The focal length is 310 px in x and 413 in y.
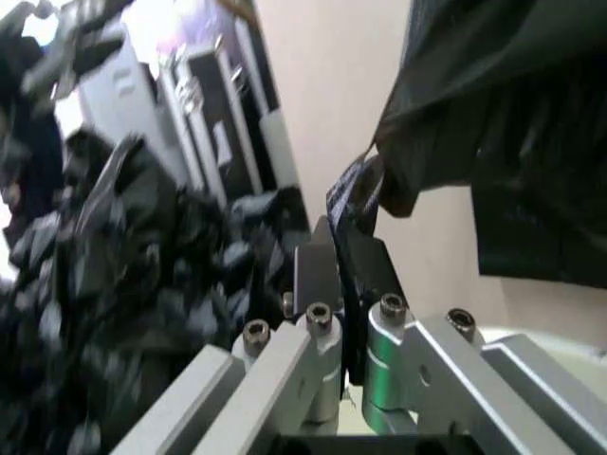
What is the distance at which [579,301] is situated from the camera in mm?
359

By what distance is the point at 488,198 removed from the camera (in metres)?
0.38

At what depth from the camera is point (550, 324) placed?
1.276 ft

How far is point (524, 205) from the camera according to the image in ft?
1.13

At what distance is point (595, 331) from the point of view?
351 millimetres

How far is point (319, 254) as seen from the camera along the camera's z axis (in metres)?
0.12
